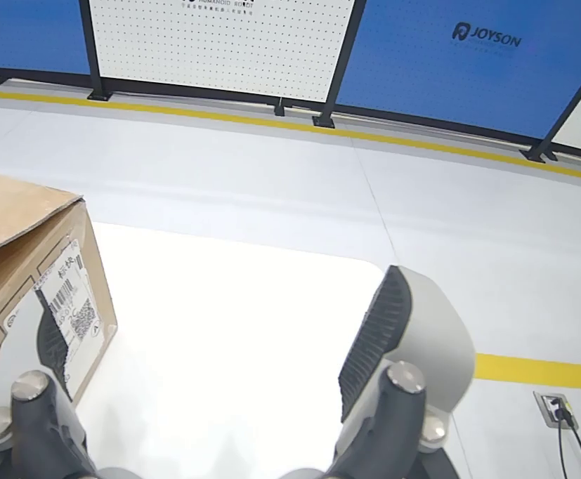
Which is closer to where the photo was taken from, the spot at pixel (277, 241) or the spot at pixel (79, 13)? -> spot at pixel (277, 241)
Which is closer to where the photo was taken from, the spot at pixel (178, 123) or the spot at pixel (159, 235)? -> spot at pixel (159, 235)
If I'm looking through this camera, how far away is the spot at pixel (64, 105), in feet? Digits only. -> 6.2
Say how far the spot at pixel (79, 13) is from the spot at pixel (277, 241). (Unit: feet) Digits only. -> 5.8
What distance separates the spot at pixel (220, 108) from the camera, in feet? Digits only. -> 7.2
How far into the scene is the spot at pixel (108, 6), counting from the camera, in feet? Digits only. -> 5.8
